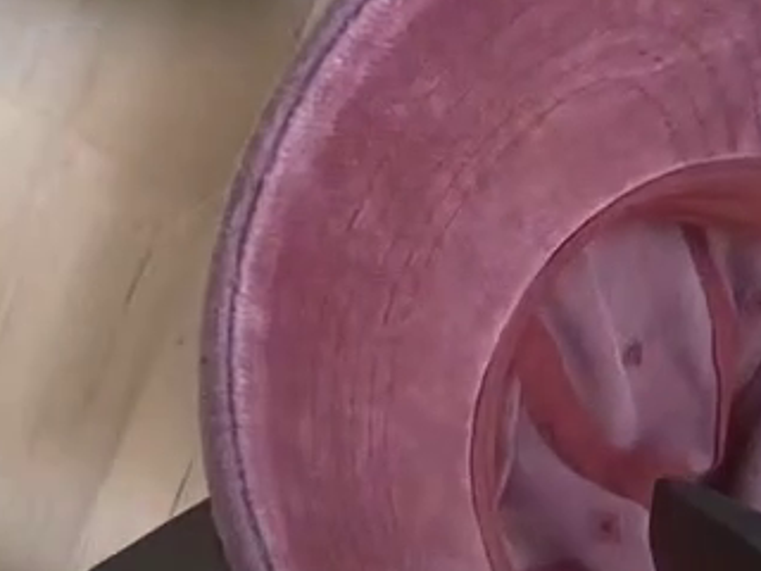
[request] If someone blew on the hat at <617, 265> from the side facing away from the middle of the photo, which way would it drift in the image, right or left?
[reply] left
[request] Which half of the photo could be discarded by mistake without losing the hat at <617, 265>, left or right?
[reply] left
